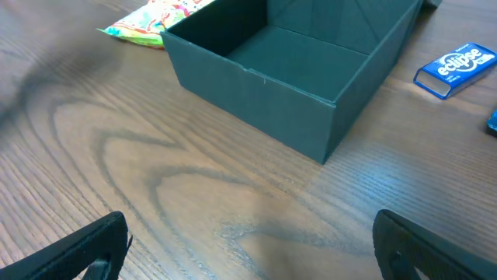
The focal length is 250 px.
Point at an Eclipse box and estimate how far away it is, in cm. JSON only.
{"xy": [456, 67], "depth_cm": 26.3}
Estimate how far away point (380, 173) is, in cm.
22.4
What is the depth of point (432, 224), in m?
0.19
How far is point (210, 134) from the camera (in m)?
0.27
